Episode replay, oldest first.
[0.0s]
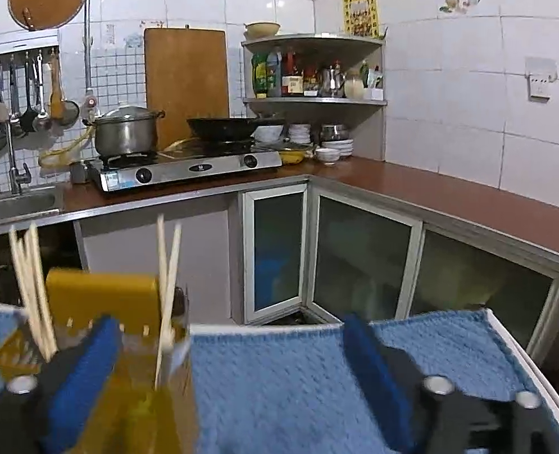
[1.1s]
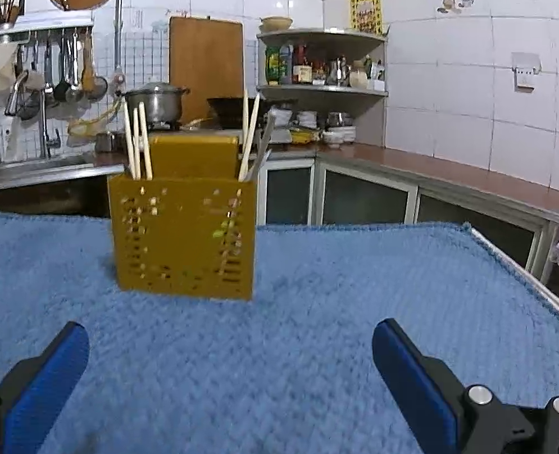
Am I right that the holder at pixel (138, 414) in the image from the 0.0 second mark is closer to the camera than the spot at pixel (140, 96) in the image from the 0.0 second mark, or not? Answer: yes
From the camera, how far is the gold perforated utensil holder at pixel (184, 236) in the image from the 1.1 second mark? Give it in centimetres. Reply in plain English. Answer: It's 34.0 cm away.
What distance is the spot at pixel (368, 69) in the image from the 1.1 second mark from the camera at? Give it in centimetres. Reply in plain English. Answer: It's about 175.0 cm away.
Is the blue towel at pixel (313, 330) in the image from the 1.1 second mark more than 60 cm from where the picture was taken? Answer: no
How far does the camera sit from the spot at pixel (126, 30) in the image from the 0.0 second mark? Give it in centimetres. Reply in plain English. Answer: The camera is 129.8 cm from the spot at pixel (126, 30) in the image from the 0.0 second mark.
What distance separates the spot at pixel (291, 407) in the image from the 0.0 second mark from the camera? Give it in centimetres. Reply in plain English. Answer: Looks like 33.3 cm.
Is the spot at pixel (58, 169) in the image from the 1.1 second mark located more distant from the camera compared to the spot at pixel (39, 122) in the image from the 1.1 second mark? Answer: no
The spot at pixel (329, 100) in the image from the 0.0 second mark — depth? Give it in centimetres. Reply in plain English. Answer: Roughly 155.2 cm.
